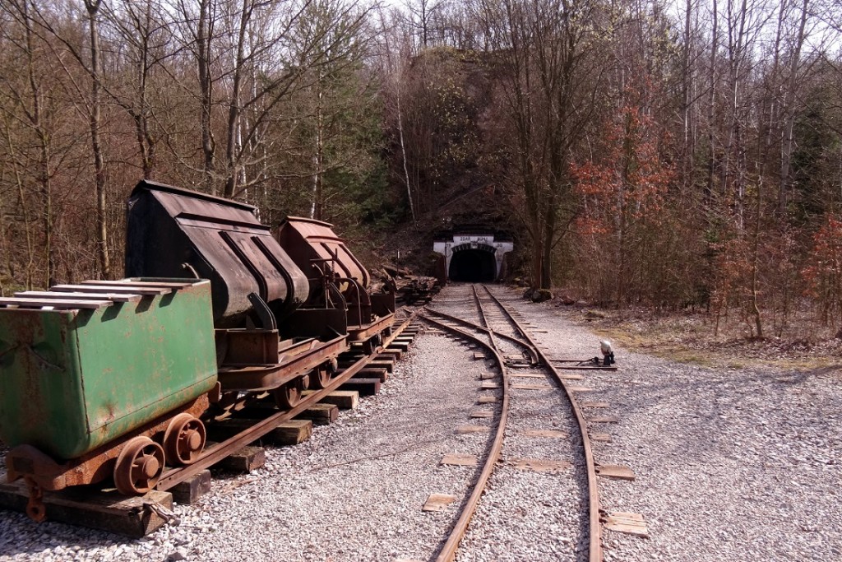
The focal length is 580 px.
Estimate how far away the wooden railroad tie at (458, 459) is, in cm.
536.7
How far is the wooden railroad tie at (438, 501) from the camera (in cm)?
444.1
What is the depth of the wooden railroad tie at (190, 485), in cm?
436.7
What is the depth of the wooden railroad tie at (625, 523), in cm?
412.5
